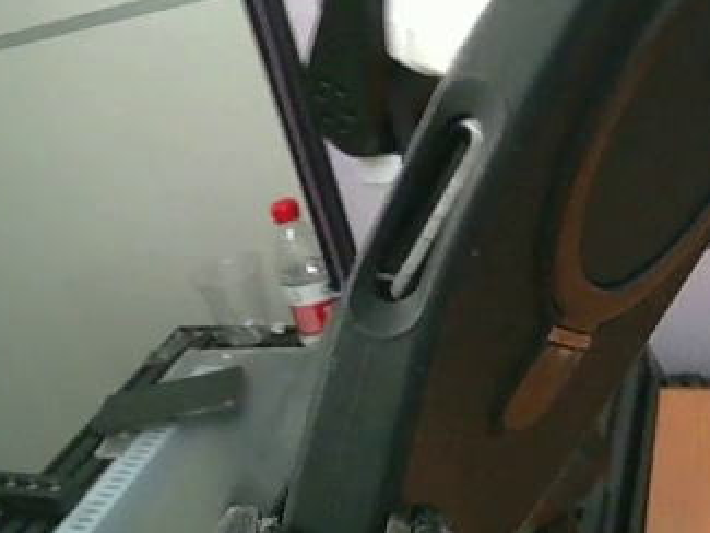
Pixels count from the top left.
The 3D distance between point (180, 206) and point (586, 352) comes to 103.3 centimetres.
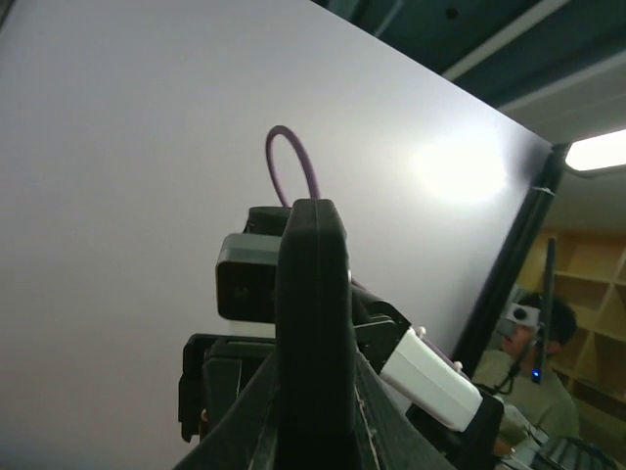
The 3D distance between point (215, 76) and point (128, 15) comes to 17.8 centimetres.
